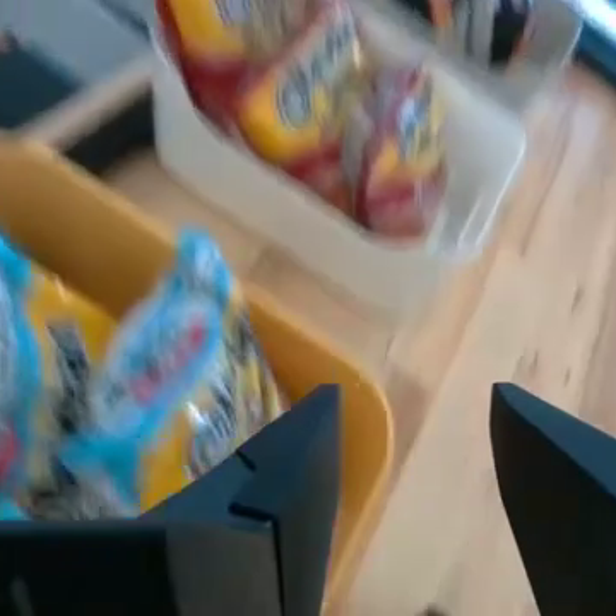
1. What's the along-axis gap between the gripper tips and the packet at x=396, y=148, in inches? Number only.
8
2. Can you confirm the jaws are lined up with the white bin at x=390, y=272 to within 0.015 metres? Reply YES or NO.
NO
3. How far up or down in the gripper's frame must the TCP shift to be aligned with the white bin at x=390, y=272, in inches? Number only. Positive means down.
1
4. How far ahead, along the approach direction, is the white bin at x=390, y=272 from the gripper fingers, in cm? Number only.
19
